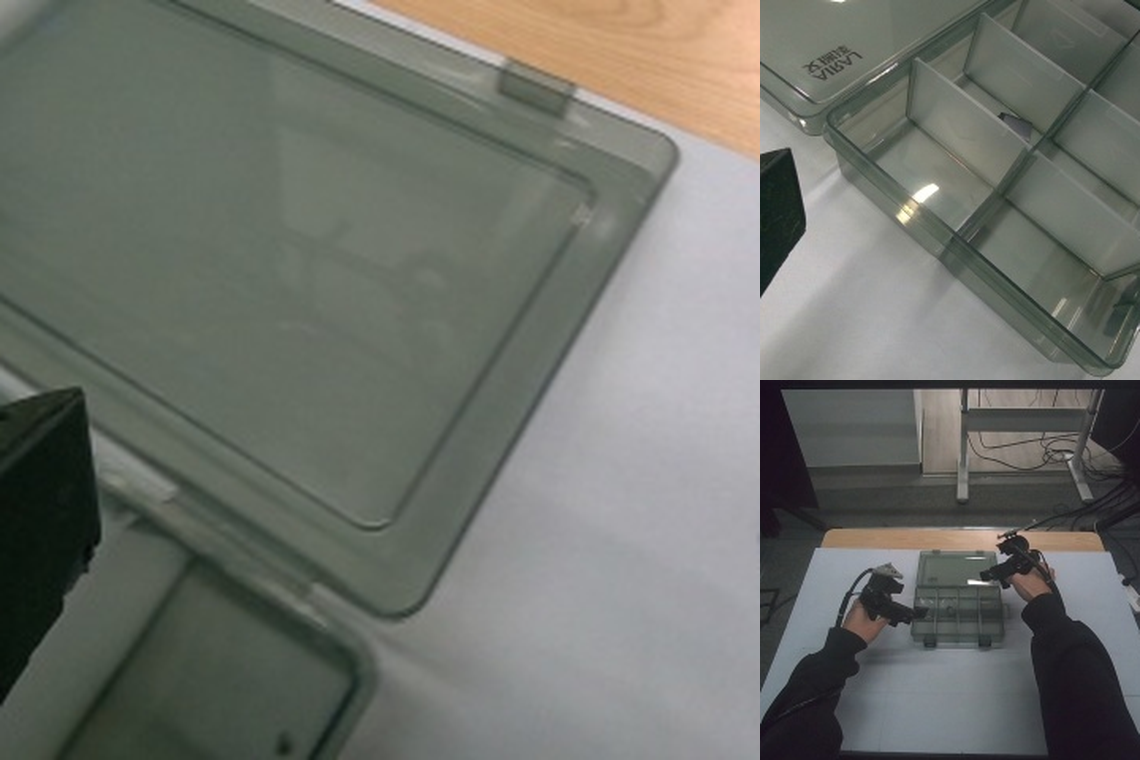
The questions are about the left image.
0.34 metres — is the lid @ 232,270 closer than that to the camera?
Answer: yes
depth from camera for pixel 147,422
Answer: It's about 0.168 metres away.
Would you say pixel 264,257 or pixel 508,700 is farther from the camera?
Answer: It would be pixel 264,257.
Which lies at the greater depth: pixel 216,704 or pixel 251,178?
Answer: Pixel 251,178 is more distant.
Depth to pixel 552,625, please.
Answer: 0.150 metres or so.
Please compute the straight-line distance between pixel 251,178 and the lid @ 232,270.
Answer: Around 0.029 metres, point to point.
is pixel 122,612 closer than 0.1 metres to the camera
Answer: no
